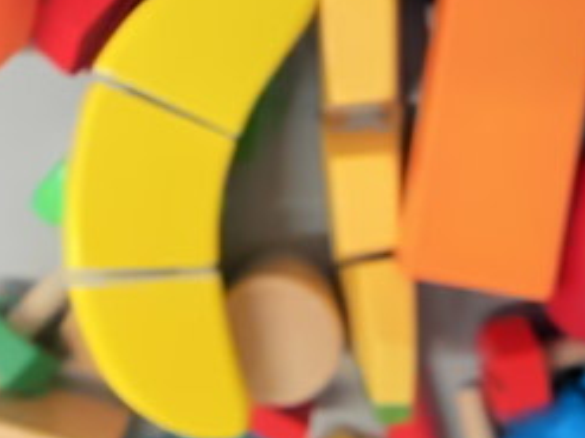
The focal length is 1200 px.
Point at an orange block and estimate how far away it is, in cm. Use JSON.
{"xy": [515, 31], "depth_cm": 33.9}
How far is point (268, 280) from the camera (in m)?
0.366
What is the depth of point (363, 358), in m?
0.376
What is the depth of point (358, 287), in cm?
36.2
